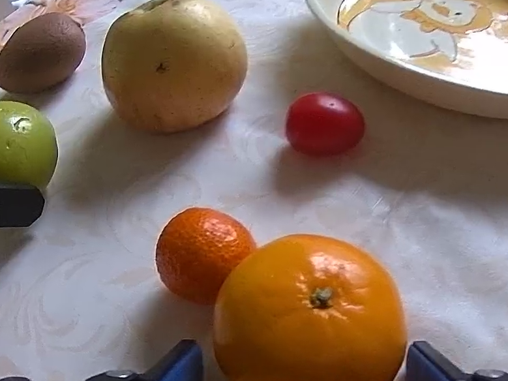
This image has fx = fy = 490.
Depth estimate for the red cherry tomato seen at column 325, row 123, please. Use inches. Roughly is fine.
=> 8in
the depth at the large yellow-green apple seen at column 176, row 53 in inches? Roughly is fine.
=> 7in
